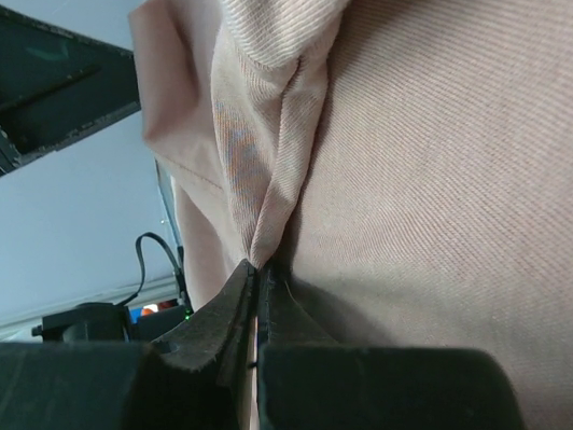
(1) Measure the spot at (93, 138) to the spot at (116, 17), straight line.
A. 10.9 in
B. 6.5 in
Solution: B.
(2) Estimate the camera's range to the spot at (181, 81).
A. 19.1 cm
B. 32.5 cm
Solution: A.
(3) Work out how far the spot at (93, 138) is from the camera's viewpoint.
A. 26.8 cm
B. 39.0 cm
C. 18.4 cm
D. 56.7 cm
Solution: D.
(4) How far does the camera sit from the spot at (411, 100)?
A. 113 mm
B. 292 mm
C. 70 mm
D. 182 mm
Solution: C.
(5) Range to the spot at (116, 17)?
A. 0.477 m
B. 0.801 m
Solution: A.
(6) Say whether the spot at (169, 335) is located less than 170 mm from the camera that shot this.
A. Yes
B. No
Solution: A.
